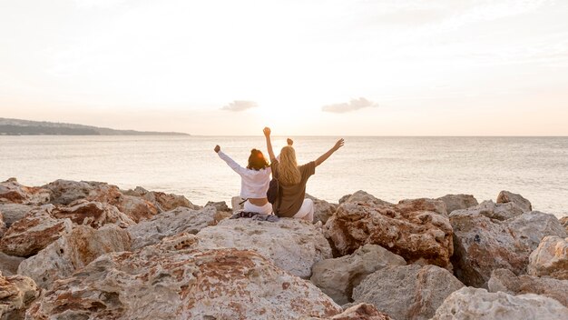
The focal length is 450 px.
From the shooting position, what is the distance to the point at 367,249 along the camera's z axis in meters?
5.88

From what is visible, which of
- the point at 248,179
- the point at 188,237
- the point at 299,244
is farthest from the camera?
the point at 248,179

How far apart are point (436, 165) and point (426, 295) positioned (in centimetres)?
6187

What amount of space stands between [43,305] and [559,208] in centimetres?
3044

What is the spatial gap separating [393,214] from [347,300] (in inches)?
86.0

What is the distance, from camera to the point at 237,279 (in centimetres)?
368

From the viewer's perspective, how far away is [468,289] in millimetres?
3123

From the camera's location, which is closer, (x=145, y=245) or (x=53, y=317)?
(x=53, y=317)

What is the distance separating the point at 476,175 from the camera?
50906mm

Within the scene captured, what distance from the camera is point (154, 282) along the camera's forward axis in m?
3.64

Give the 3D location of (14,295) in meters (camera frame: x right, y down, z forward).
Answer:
(-2.91, 1.47, 4.89)

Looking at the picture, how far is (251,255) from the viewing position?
408cm

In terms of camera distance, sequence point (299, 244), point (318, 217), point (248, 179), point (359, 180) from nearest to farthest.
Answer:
point (299, 244) < point (248, 179) < point (318, 217) < point (359, 180)

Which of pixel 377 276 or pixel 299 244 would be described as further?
pixel 299 244

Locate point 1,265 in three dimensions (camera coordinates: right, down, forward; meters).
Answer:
(-4.32, 1.62, 6.90)

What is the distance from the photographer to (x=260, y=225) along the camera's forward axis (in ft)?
22.9

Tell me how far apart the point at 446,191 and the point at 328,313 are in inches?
1459

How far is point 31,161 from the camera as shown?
6519 cm

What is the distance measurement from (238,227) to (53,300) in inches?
128

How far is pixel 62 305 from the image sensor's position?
11.9 ft

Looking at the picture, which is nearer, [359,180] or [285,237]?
[285,237]

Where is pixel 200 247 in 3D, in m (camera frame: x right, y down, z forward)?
(-0.88, 0.93, 4.80)

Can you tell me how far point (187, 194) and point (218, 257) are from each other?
29688 mm
